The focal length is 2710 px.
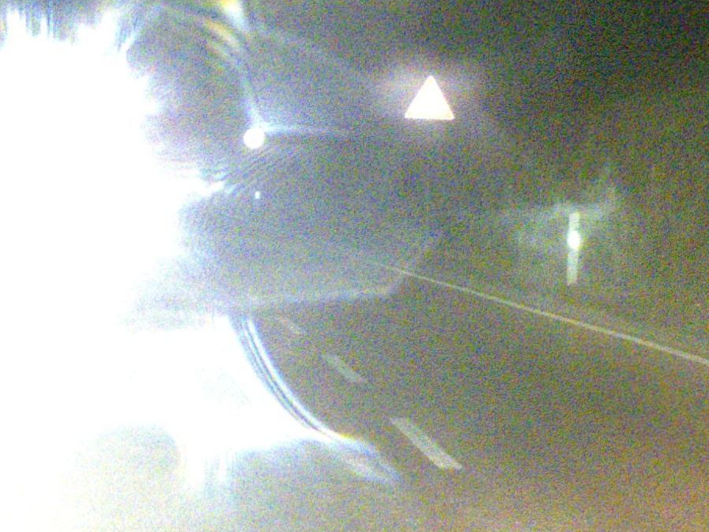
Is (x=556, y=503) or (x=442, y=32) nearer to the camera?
(x=556, y=503)

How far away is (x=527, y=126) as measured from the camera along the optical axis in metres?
46.7

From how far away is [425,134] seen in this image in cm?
4677

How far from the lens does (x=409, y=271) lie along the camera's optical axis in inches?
1843

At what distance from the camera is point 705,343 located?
24464mm

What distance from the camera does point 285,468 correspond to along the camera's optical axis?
14.4m

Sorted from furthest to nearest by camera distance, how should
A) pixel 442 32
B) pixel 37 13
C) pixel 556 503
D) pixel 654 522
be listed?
pixel 442 32, pixel 37 13, pixel 556 503, pixel 654 522

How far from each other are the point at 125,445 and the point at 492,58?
31.7 metres

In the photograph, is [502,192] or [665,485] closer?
[665,485]

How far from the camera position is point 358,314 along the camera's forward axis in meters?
46.7

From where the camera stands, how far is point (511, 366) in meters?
46.7

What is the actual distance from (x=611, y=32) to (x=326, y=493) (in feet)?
138

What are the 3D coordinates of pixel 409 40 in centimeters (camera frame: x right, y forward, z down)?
(94, 4665, -385)

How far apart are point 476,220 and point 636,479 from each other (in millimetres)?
32802

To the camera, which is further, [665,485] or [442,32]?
[442,32]

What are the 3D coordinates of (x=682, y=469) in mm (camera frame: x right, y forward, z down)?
(1697, 14094, 1049)

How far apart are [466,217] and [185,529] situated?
35.2 metres

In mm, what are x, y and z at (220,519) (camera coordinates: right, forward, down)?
(-585, 11845, 1103)

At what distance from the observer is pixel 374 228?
46.8 meters

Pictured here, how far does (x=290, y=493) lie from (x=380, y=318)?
3382cm

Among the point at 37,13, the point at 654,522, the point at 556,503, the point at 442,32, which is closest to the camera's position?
the point at 654,522

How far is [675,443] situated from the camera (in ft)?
51.2

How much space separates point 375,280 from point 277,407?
29.0 meters
